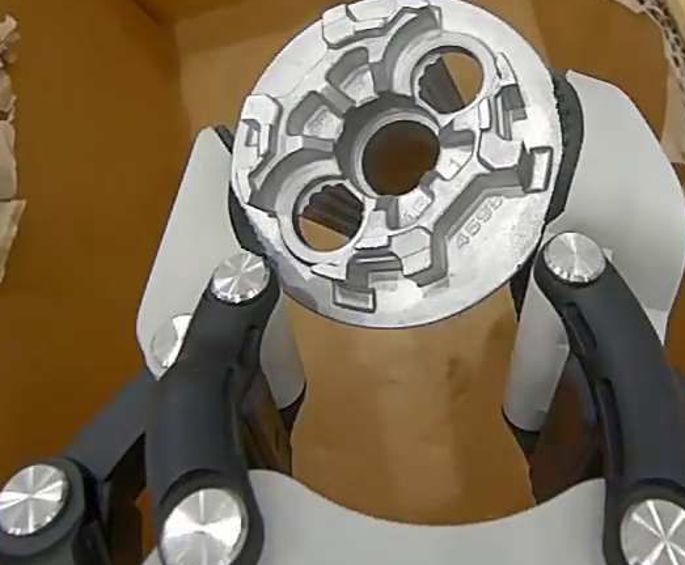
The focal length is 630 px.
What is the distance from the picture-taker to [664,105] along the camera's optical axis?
157 millimetres

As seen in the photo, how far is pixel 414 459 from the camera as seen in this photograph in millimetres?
302

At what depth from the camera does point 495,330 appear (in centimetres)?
30.0

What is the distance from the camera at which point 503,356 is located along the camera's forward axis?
11.70 inches

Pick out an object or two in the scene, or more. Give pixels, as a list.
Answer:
- metal hub [426,237]

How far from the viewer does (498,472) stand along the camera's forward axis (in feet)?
0.95

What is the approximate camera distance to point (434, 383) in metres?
0.30

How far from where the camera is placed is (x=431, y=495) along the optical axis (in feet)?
0.98

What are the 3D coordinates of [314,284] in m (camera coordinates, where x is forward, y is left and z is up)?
(0.105, 0.006, 0.000)

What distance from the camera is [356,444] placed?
1.016 ft
